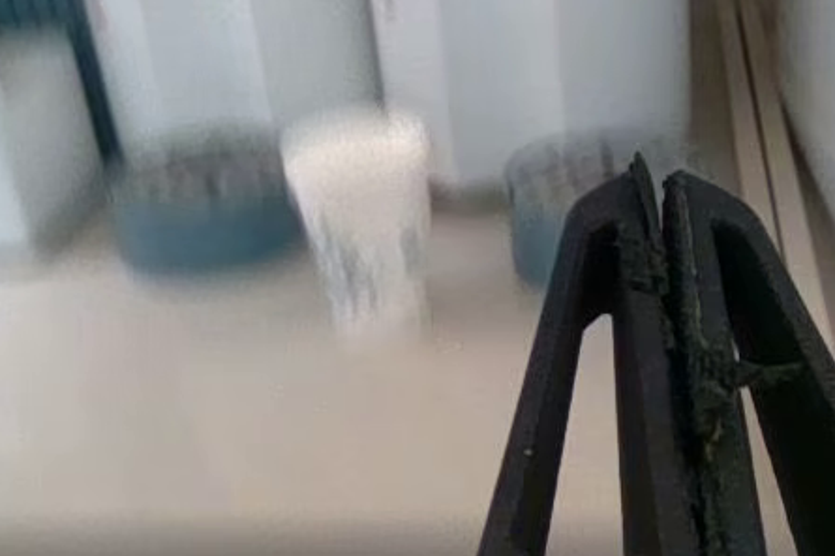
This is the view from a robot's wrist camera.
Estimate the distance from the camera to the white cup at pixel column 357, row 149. 64.0 cm
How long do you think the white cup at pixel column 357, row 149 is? 12.3 cm
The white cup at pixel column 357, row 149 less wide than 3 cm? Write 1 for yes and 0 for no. 0
